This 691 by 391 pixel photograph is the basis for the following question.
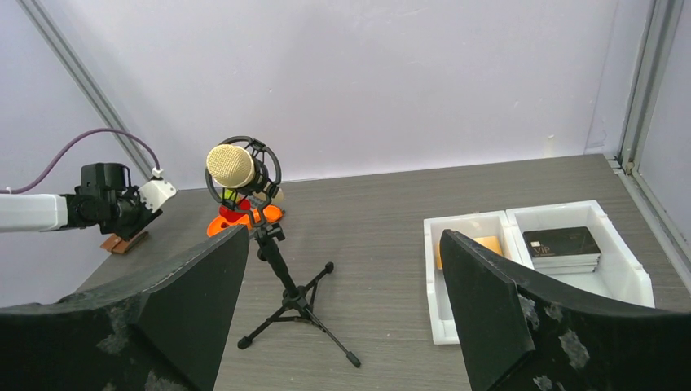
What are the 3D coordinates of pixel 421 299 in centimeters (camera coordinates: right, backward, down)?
(11.2, -53.2, 15.5)

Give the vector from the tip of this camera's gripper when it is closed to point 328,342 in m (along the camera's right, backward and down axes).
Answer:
(-0.025, -0.366, 0.197)

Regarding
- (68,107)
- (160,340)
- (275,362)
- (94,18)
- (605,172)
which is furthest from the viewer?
(68,107)

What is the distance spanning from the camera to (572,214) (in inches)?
19.75

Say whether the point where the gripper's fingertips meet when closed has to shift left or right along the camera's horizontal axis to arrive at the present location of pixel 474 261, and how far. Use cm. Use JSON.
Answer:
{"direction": "right", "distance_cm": 4.3}

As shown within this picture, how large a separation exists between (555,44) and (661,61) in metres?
0.160

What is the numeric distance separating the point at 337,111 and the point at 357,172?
0.540 ft

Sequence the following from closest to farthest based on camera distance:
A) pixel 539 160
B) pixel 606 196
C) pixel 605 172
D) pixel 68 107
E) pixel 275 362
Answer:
pixel 275 362 → pixel 606 196 → pixel 605 172 → pixel 539 160 → pixel 68 107

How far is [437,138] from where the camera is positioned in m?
0.770

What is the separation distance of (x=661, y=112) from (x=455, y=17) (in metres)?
0.382

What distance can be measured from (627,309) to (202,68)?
2.919ft

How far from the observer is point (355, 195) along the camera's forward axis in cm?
79.0

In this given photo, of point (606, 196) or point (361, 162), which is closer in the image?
point (606, 196)

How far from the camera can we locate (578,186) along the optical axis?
63.8 centimetres

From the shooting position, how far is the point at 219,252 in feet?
0.394

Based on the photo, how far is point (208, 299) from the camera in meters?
0.109

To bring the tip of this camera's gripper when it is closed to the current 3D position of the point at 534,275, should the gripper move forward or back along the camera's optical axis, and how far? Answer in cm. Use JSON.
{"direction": "back", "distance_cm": 5.7}

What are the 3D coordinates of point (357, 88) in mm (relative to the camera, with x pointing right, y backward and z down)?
(20, -745, -229)

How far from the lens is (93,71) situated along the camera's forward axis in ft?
2.883

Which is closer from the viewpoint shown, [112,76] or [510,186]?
[510,186]

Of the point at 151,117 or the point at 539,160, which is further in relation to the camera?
the point at 151,117

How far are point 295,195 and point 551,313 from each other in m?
0.808

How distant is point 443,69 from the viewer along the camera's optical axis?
679mm

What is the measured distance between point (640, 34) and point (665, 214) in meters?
0.300

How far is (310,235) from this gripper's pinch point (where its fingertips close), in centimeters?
58.2

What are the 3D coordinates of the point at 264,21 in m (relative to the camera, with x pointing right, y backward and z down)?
(-0.168, -0.705, -0.353)

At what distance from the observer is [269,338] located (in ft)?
1.795
